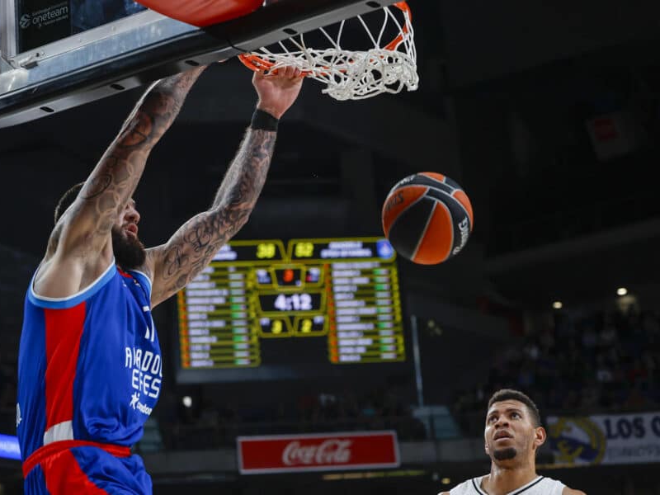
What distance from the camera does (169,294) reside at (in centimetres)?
369

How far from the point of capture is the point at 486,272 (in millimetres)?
22680

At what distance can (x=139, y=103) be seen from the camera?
3.19 metres

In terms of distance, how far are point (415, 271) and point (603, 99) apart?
5.12 m

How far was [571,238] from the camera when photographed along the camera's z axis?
21.5 meters

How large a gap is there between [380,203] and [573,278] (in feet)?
16.6

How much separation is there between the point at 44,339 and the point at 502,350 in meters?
21.4

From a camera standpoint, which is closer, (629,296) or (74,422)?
(74,422)

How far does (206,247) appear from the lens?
12.3 ft

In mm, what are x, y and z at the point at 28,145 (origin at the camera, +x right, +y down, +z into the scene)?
(-5071, -1714, 18322)

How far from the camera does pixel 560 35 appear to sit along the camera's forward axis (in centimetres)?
1926

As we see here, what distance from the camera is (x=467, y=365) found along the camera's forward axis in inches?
960

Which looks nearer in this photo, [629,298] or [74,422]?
[74,422]

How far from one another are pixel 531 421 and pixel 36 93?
2875mm

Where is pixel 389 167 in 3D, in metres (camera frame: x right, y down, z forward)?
(1.07, -1.44, 19.67)

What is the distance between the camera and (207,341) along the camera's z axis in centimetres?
1424

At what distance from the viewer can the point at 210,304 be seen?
14.2 meters

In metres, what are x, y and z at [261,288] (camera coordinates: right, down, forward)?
(-0.88, 0.53, 14.17)

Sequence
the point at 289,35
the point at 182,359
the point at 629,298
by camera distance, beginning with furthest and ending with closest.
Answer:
the point at 629,298 > the point at 182,359 > the point at 289,35

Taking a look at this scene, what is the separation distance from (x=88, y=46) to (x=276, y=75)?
97cm

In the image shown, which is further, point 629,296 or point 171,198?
point 629,296

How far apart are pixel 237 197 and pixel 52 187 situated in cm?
1591

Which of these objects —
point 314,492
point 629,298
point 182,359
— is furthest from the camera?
point 629,298
